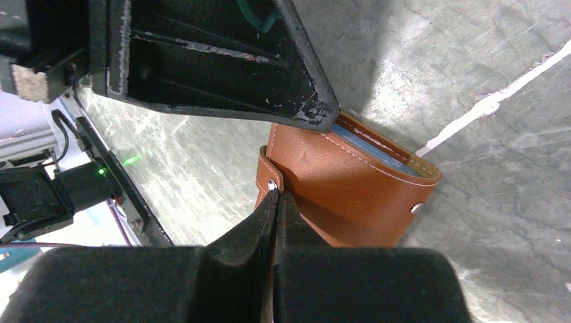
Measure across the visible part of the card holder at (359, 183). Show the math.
True size ~ 7.6 cm
Opposite edges: (268, 141), (412, 219)
Size in pixels = sqrt((412 - 268)**2 + (219 - 141)**2) = 164 px
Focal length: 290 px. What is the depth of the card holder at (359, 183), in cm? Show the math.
Depth = focal length * true size / size in pixels = 290 * 7.6 / 164 = 13.4 cm
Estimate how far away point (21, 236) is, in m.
0.345
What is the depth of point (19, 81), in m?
0.068
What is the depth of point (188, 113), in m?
0.103
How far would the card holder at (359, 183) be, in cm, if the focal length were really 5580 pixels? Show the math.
Depth = focal length * true size / size in pixels = 5580 * 7.6 / 164 = 258.6 cm
